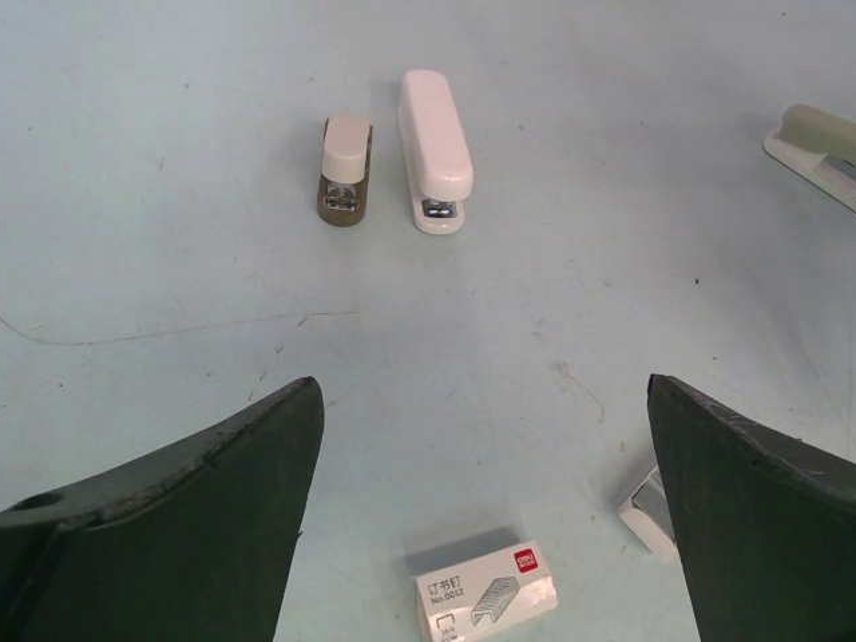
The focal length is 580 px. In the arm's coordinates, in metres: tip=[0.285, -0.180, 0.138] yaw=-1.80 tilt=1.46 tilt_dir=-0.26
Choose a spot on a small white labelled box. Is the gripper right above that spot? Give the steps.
Small white labelled box: at (486, 594)
Where the gripper would land: (415, 517)
Gap right in the image: about 0.027 m
Gap up in the image: about -0.034 m
Image right, in the arm's axes = (cos(yaw), sin(yaw)) = (cos(-1.80), sin(-1.80)) = (-0.227, -0.974)
Image up, in the arm's axes = (-sin(yaw), cos(yaw)) = (0.974, -0.227)
Move = gap right * image right + gap up * image up = 0.027 * (-0.227, -0.974) + (-0.034) * (0.974, -0.227) = (-0.039, -0.019) m
Target = tip + move = (0.285, -0.180) + (-0.039, -0.019) = (0.246, -0.199) m
Length of the move = sqrt((-0.039)^2 + (-0.019)^2) = 0.043 m
Lined up (within 0.02 m)? 0.043 >= 0.02, so no
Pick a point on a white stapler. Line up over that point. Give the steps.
White stapler: at (439, 166)
Where the gripper would land: (415, 517)
Gap right in the image: about -0.006 m, ignoring height (the point only appears right of the landing spot because of the viewpoint)
Gap up in the image: about 0.170 m
Image right, in the arm's axes = (cos(yaw), sin(yaw)) = (cos(-1.80), sin(-1.80)) = (-0.227, -0.974)
Image up, in the arm's axes = (-sin(yaw), cos(yaw)) = (0.974, -0.227)
Move = gap right * image right + gap up * image up = -0.006 * (-0.227, -0.974) + 0.170 * (0.974, -0.227) = (0.167, -0.033) m
Target = tip + move = (0.285, -0.180) + (0.167, -0.033) = (0.452, -0.213) m
Length of the move = sqrt(0.167^2 + (-0.033)^2) = 0.170 m
Already lined up (within 0.02 m)? 0.170 >= 0.02, so no
